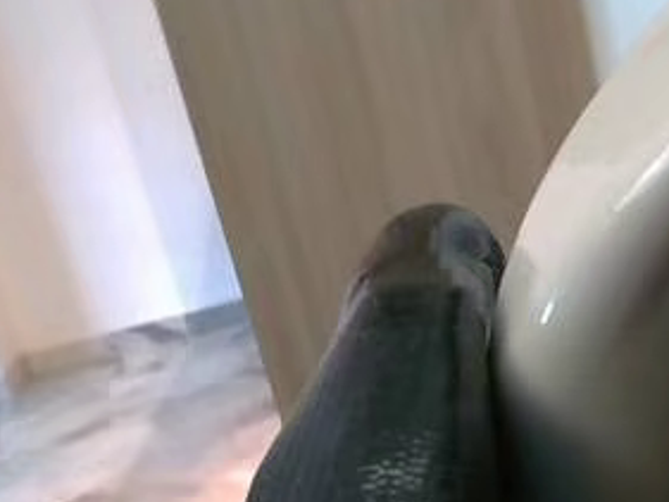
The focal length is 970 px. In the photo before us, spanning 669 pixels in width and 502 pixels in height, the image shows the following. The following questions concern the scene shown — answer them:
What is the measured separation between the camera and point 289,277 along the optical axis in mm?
1128

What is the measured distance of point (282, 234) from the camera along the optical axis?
1.117 meters

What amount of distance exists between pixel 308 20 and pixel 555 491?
1.025 metres

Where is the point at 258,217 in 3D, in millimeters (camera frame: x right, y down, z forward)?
(-82, -38, 1112)

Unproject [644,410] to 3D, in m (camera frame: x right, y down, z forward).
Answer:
(0.021, 0.011, 0.063)

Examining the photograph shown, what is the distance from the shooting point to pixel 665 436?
64 mm

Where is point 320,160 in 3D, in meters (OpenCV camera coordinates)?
(-0.013, -0.101, 1.094)

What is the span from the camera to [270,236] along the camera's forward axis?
1.118 metres

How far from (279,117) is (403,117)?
0.445 feet

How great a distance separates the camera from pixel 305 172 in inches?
43.21

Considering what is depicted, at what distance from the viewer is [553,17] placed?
105.1 cm

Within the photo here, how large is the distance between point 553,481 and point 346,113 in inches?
40.43

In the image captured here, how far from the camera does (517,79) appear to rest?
3.502ft

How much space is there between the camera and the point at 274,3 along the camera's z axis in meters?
1.054

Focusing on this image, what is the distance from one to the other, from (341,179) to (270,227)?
0.097 m

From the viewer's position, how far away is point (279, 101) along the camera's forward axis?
1079 mm
